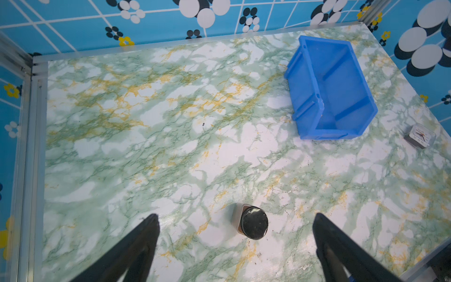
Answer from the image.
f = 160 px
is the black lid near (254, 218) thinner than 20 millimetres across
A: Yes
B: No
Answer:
B
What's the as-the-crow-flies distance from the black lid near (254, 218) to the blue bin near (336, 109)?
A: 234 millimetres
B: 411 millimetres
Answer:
B
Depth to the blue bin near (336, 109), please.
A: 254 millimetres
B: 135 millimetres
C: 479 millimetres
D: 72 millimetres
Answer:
C
